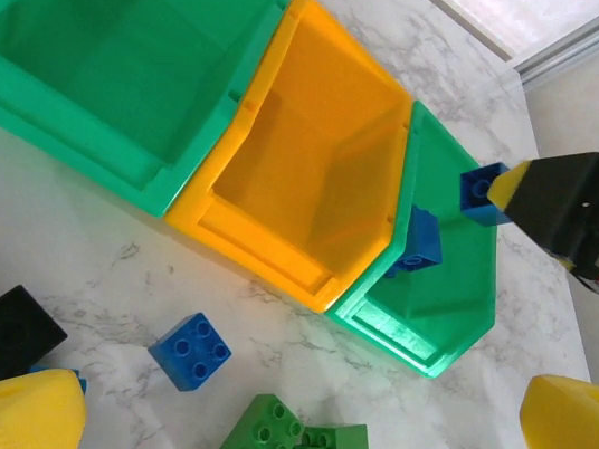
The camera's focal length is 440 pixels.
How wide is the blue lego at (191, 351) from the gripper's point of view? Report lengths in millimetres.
35 mm
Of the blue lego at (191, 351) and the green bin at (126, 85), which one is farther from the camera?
the green bin
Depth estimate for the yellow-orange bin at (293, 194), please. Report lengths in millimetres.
340 mm
